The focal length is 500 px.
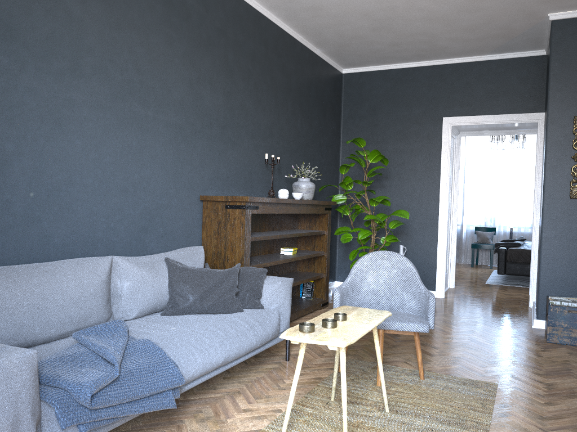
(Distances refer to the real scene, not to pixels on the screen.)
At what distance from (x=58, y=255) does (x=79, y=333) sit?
0.76 m

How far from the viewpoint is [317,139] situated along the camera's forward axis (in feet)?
20.2

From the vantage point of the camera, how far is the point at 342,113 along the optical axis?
6.87 meters

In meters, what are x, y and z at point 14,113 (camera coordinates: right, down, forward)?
(-1.40, -0.57, 2.56)

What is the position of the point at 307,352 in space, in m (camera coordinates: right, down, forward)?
(0.14, 0.98, 3.77)

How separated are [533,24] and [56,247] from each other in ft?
15.9

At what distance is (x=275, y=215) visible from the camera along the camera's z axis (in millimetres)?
5130

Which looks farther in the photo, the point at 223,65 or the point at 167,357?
the point at 223,65

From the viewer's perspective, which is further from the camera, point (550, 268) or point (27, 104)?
point (550, 268)

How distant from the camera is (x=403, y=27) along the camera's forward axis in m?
5.18

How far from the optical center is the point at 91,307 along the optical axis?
256 centimetres

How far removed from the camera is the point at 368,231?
18.0 ft

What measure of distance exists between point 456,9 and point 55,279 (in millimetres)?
4210

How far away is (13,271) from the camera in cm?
228

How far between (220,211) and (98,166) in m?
1.11

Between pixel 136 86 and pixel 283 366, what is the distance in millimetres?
2141

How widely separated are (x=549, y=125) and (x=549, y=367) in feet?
7.78

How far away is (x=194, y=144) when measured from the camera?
393 centimetres

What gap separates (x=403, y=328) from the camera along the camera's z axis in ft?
10.2

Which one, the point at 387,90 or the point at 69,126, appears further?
the point at 387,90

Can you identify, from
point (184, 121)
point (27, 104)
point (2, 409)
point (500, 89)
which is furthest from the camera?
point (500, 89)

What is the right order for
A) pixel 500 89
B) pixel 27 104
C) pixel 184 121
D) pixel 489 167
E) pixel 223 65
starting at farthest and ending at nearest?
pixel 489 167 → pixel 500 89 → pixel 223 65 → pixel 184 121 → pixel 27 104

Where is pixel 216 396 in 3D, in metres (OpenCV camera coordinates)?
(-0.41, 0.99, 2.87)
